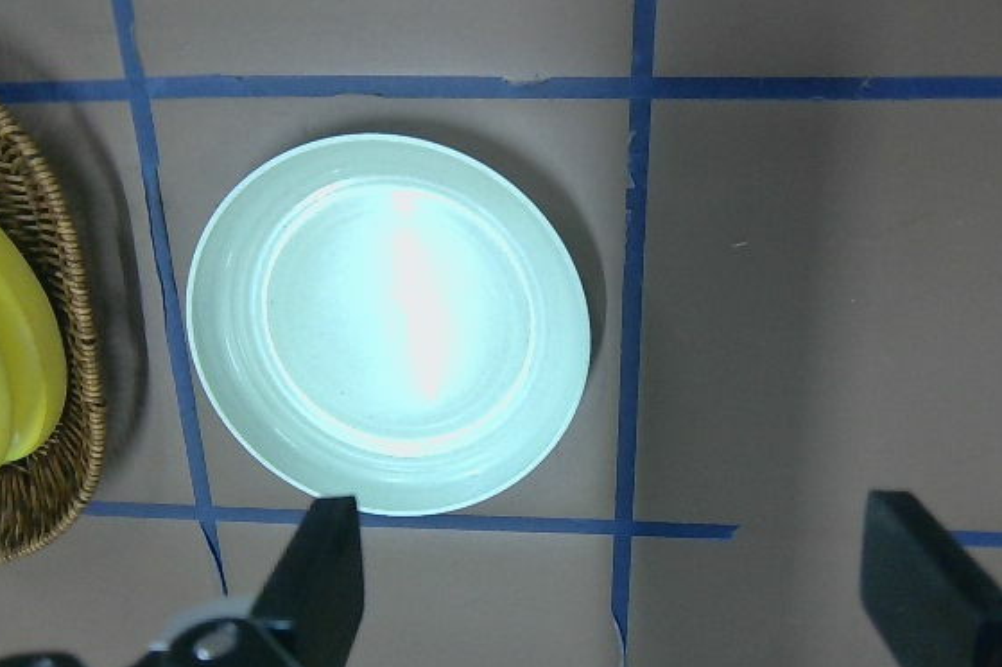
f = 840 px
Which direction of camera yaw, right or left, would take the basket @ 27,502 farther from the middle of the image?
right

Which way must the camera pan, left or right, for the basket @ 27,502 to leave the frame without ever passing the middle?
right

